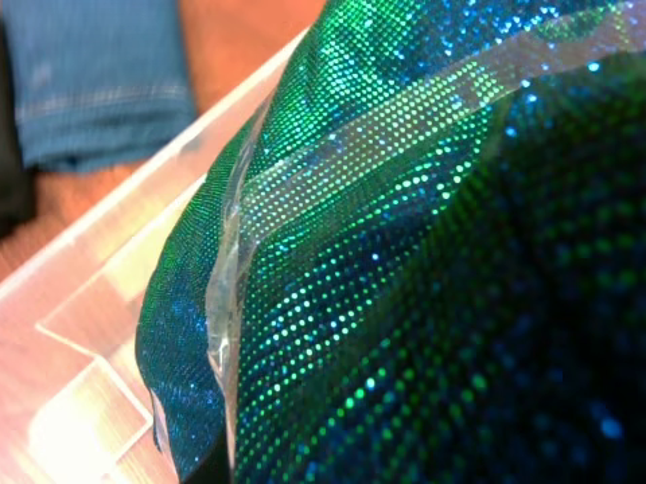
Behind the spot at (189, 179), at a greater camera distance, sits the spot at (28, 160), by 3.9 inches.
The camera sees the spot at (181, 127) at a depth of 15.7 inches.
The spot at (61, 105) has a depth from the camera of 15.0 inches.
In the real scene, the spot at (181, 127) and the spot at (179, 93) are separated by 1.2 inches, point to point.
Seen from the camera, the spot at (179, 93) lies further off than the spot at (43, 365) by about 4.2 inches.
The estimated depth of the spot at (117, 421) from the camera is 12.8 inches.
